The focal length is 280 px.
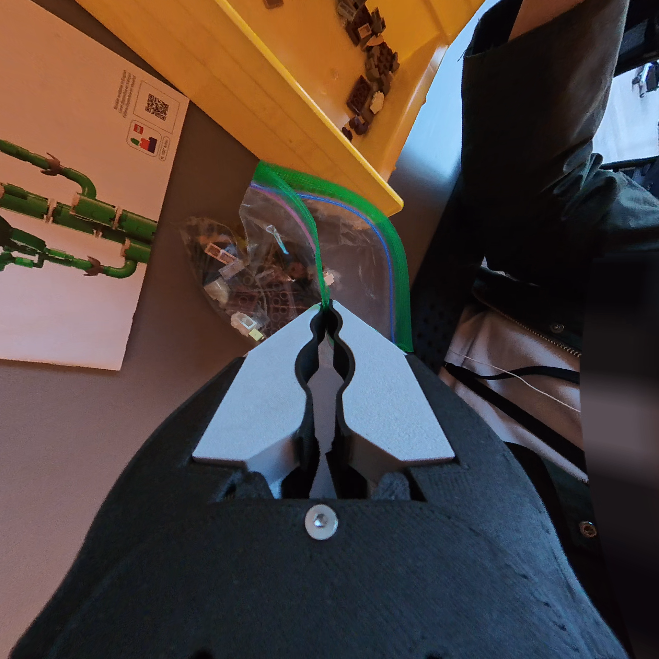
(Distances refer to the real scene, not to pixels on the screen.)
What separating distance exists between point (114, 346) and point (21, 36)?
0.580 feet

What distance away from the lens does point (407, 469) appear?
63 mm

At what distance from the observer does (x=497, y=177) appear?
0.302m

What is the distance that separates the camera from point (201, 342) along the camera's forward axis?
0.223 m

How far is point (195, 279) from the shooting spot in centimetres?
21.4

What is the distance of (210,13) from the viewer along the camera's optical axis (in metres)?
0.124

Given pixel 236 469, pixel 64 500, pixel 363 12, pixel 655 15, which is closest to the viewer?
pixel 236 469

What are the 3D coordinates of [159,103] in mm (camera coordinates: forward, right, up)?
(187, -115, 153)

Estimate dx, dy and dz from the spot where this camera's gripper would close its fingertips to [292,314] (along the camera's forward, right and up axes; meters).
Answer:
(0.020, -0.022, -0.005)

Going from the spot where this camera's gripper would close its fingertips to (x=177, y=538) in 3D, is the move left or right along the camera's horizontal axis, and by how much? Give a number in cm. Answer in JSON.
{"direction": "left", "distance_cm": 2.6}

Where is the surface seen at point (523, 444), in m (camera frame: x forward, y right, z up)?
(0.308, 0.216, -0.128)

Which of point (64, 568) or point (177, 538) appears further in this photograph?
point (64, 568)

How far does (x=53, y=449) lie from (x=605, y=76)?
0.495 metres

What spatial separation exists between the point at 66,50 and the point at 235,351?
210 millimetres

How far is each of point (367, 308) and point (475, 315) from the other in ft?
1.098

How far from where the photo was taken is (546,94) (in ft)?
0.746

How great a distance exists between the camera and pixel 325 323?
0.129 meters

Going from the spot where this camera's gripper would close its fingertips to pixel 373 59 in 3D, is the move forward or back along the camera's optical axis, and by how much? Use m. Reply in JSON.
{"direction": "forward", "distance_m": 0.114}

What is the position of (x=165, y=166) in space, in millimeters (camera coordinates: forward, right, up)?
(194, -115, 114)

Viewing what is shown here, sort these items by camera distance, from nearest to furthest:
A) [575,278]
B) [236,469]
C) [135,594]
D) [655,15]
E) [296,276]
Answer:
[135,594] < [236,469] < [296,276] < [575,278] < [655,15]

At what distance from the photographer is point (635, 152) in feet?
8.896

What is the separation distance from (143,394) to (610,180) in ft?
1.666

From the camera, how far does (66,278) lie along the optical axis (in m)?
0.173

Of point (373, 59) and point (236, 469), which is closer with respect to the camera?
point (236, 469)

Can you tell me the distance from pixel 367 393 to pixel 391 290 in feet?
0.298

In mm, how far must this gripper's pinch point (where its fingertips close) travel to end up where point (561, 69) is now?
265
